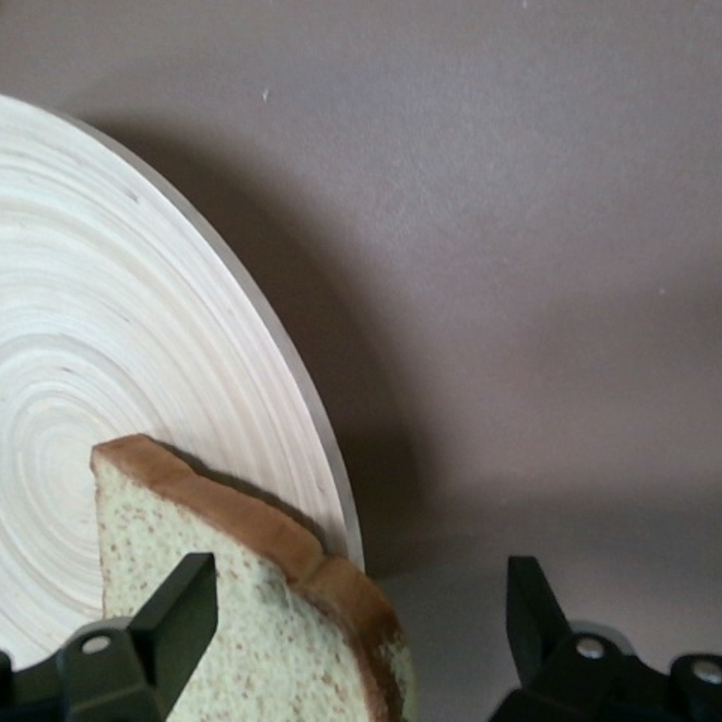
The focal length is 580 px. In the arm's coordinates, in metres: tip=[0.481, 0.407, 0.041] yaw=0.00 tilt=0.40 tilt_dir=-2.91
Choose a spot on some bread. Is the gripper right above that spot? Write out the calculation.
Bread: at (307, 647)
Spot straight below the gripper: (365, 575)
Gap right in the image ≈ -0.013 m
Gap up in the image ≈ -0.018 m
Image right, in the arm's axes = (cos(yaw), sin(yaw)) = (cos(0.00), sin(0.00)) = (1.000, 0.000)
Image up, in the arm's axes = (-sin(yaw), cos(yaw)) = (0.000, 1.000)
Move = gap right * image right + gap up * image up = -0.013 * (1.000, 0.000) + (-0.018) * (0.000, 1.000) = (-0.013, -0.018) m
Goal = tip + move = (0.481, 0.407) + (-0.013, -0.018) = (0.468, 0.389) m
Length of the move = sqrt((-0.013)^2 + (-0.018)^2) = 0.022 m
Lined up (within 0.02 m)? 0.022 >= 0.02, so no
